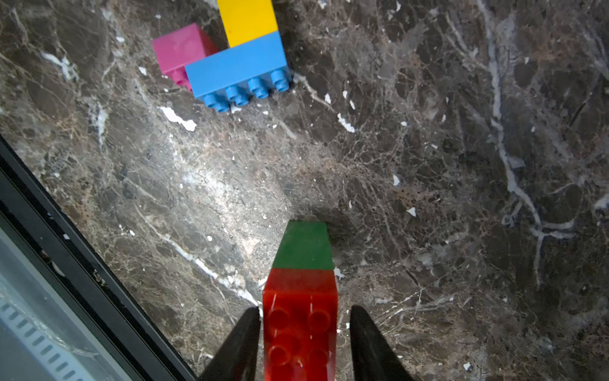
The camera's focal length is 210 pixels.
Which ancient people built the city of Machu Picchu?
The Inca
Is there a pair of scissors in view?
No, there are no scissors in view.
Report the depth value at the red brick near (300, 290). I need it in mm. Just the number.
90
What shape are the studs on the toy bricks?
Round, like short cylinders
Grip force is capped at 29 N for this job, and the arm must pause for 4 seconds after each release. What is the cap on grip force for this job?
29 N
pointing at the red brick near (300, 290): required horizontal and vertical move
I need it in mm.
1 left, 15 up
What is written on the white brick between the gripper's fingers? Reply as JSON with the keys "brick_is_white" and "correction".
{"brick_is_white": false, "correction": "The brick between the fingers is red, and no writing can be seen on it."}
